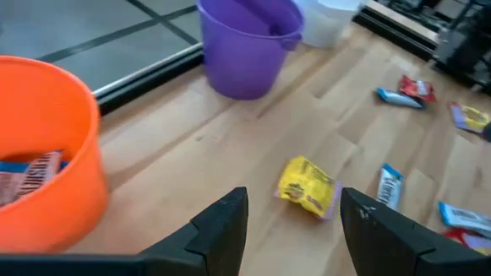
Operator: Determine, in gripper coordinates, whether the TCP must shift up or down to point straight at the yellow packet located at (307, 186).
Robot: down
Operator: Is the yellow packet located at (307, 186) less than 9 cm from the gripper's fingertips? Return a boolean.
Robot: false
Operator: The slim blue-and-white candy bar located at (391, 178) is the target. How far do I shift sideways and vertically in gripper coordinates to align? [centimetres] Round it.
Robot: right by 15 cm / down by 10 cm
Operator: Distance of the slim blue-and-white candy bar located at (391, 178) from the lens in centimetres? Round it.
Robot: ~37 cm
